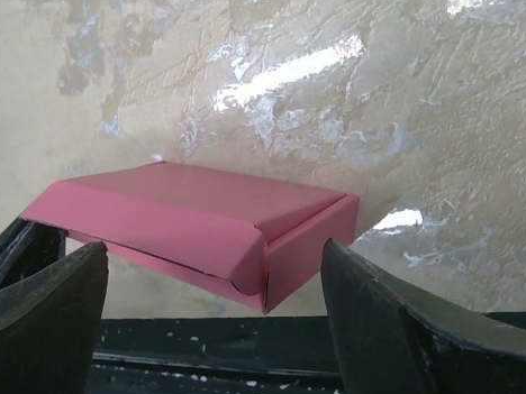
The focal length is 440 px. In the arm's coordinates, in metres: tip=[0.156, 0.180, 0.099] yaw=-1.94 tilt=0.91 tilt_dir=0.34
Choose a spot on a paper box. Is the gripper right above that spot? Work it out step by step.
Paper box: pixel (242, 237)
Spot straight below the gripper: (212, 252)
Error right in the picture ≈ 0.009 m
Error up in the picture ≈ 0.007 m
Picture right, in the arm's axes = (cos(yaw), sin(yaw)) = (cos(-1.94), sin(-1.94)) = (-0.361, -0.933)
Picture up, in the arm's axes = (-sin(yaw), cos(yaw)) = (0.933, -0.361)
Move = error right × picture right + error up × picture up = 0.009 × (-0.361, -0.933) + 0.007 × (0.933, -0.361) = (0.003, -0.011) m
Goal = tip + move = (0.156, 0.180) + (0.003, -0.011) = (0.159, 0.169) m
Distance to move = √(0.003² + (-0.011)²) = 0.011 m
Lined up (within 0.02 m)? 0.011 < 0.02, so yes
